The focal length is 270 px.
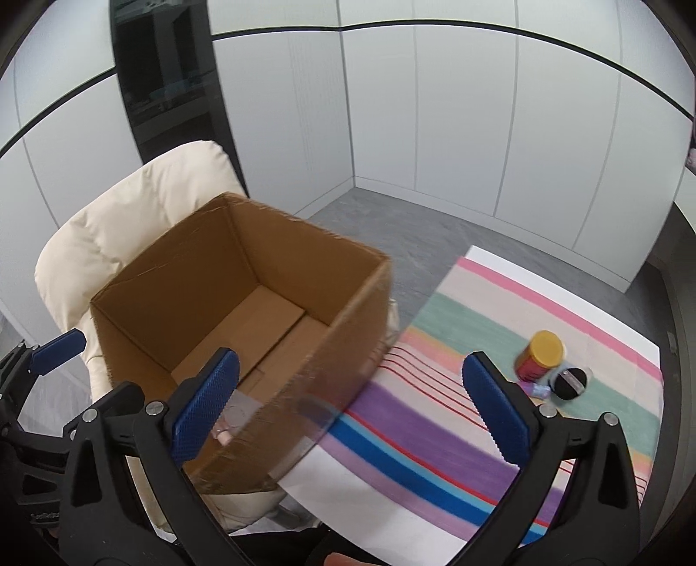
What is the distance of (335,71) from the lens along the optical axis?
3.662ft

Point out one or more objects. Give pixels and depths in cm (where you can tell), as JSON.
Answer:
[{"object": "yellow-lidded jar", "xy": [539, 354], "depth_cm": 26.8}, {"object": "striped cloth", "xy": [478, 419]}, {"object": "black disc", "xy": [568, 382]}]

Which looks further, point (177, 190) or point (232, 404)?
point (177, 190)

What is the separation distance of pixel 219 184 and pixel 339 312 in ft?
1.16

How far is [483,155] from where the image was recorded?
1048 mm

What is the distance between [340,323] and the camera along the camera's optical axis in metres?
0.20

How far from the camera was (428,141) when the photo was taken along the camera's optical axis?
118.5 centimetres

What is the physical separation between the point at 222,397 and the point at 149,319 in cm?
35.6

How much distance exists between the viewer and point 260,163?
1063 millimetres

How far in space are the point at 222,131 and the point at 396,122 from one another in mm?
860

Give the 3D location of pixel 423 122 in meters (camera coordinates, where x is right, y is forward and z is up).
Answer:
(0.371, 1.128, 0.747)

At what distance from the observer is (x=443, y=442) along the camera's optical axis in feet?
0.87

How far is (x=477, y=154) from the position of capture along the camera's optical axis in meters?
1.07

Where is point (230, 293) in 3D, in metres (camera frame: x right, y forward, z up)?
(-0.221, 0.464, -0.036)

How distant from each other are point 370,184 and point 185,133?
1136 millimetres

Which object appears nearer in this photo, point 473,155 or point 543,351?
point 543,351

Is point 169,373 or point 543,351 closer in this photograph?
point 543,351

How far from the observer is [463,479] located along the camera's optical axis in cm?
22.6
